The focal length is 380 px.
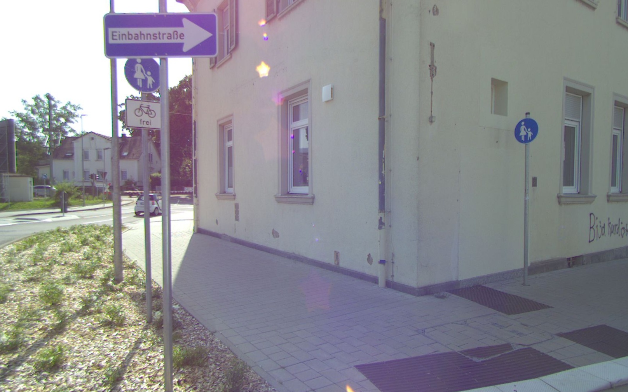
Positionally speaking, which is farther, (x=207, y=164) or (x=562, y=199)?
(x=207, y=164)

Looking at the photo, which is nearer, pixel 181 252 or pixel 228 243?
pixel 181 252

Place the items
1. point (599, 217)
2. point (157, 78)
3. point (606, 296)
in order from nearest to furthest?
point (157, 78) < point (606, 296) < point (599, 217)

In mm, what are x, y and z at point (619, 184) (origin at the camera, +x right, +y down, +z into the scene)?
(7959, -274, 10085)

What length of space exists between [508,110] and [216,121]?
28.3 feet

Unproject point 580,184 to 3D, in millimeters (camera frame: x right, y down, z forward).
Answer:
(5997, -245, 8710)

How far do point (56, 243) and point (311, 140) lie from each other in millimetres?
8195

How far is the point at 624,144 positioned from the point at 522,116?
19.0 ft

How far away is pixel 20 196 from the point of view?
3378 cm

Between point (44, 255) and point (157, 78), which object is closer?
point (157, 78)

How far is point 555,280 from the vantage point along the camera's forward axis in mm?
6681

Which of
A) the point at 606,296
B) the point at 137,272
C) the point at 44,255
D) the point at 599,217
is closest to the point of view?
the point at 606,296

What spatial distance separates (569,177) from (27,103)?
8604cm

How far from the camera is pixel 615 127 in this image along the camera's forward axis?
32.5 ft

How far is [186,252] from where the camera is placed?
31.1 ft

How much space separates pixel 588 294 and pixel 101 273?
7.95m

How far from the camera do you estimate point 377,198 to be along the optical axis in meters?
6.12

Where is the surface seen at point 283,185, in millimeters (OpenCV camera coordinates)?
(-723, -232, 9035)

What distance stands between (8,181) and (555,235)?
4086cm

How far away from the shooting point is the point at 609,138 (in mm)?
10234

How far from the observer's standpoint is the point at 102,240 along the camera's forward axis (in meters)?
12.0

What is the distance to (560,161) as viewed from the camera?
908 centimetres

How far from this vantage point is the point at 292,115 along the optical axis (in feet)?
29.9
